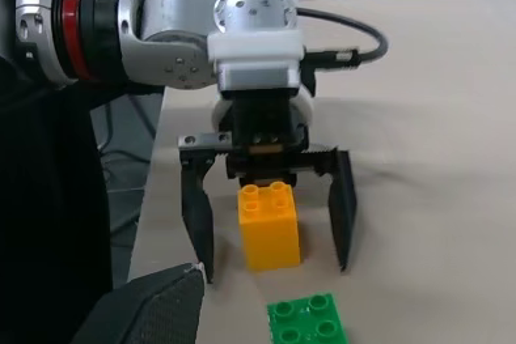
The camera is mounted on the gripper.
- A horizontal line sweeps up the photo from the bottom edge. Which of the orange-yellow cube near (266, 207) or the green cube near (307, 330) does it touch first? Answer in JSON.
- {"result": "the green cube"}
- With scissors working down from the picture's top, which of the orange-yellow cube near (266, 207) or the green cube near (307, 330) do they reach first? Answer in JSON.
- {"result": "the orange-yellow cube"}
